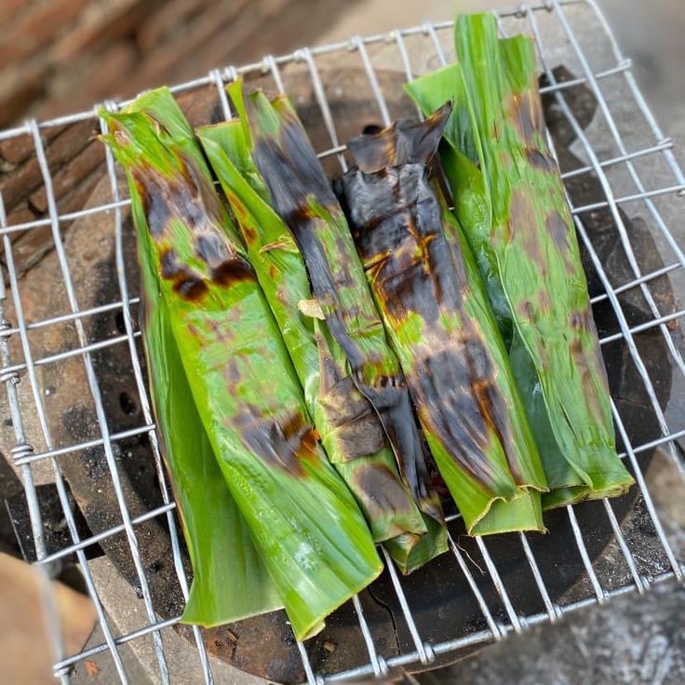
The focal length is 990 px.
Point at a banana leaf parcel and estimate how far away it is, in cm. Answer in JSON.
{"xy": [242, 371], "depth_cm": 41.9}
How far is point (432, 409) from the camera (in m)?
0.418
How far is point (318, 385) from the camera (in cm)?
41.4
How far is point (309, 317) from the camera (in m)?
0.425
